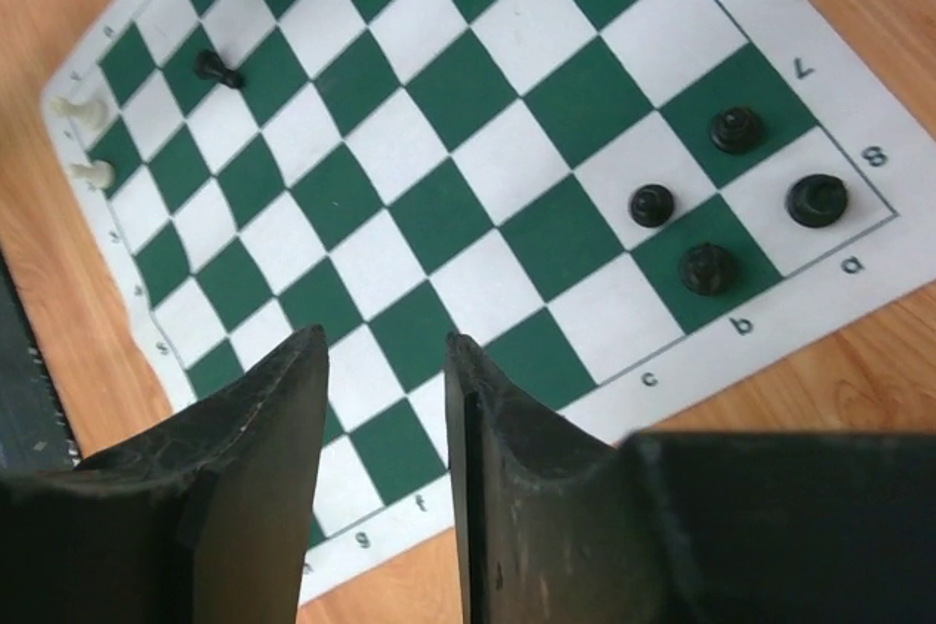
### Which direction and how far sideways to align the fingertips with the board at 491,61? Round it.
Right by 4 cm.

### How far should the hand move laterally to line up with the black pawn at 818,198? Round it.
Right by 14 cm.

### Looking down the gripper's axis, how far ahead of the tips is the board at 491,61? Round it.
About 15 cm.

### i need the depth for the black pawn at 818,198
Round it.
About 20 cm.

